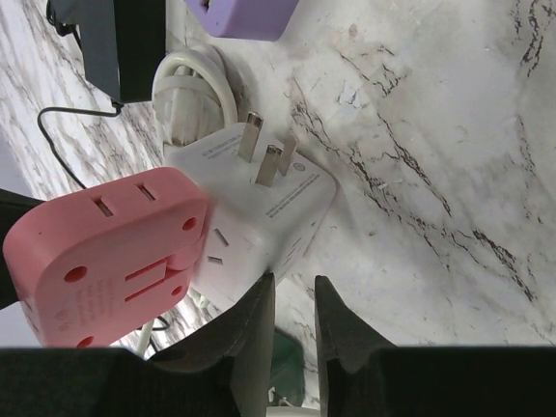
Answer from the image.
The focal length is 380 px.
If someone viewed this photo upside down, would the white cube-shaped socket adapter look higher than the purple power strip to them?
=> Yes
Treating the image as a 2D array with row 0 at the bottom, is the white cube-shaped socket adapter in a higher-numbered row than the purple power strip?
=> No
